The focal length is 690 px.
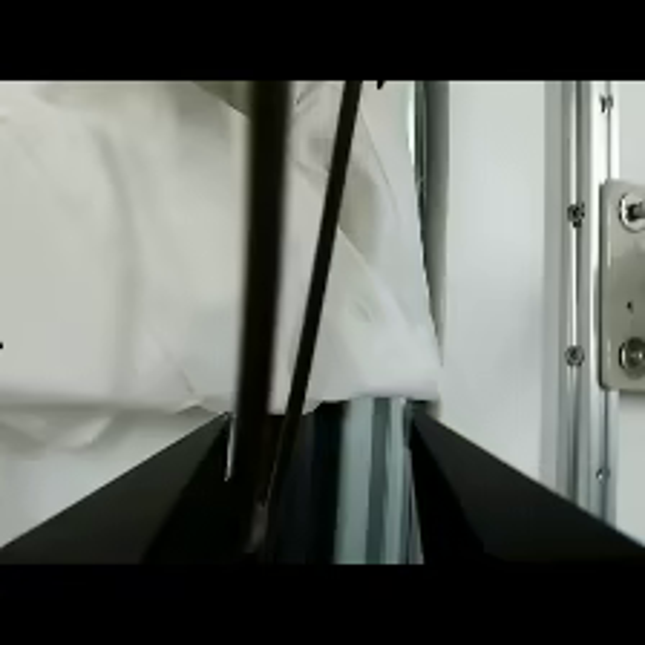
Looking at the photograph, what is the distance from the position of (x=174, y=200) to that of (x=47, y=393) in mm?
74

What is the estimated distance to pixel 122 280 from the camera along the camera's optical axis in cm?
21.9

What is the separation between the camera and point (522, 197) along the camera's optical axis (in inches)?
12.97

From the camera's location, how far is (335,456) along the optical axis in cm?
27.9

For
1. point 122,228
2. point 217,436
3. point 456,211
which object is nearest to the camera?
point 217,436

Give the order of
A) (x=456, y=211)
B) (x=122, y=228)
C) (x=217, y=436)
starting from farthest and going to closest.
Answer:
(x=456, y=211), (x=122, y=228), (x=217, y=436)

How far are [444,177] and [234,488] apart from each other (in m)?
0.227

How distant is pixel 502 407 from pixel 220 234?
16.0 centimetres

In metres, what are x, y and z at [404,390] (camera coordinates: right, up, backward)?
(0.043, -0.023, -0.284)

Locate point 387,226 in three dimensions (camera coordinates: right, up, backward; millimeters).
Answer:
(35, 44, -282)

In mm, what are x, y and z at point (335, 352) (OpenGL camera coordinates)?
(13, -7, -260)

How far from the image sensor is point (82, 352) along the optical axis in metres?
0.212

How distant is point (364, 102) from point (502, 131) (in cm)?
8.2

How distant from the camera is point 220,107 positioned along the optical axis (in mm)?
242

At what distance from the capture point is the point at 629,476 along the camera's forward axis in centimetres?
35.0

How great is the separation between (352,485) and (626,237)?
188mm

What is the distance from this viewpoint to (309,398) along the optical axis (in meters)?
0.254

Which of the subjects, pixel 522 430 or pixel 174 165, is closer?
pixel 174 165

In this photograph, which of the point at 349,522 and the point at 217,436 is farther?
the point at 349,522

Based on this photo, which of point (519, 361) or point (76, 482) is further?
point (519, 361)

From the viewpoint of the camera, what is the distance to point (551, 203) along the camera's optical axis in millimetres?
337

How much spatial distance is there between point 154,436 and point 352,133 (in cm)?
14.2

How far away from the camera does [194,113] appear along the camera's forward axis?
0.238 meters
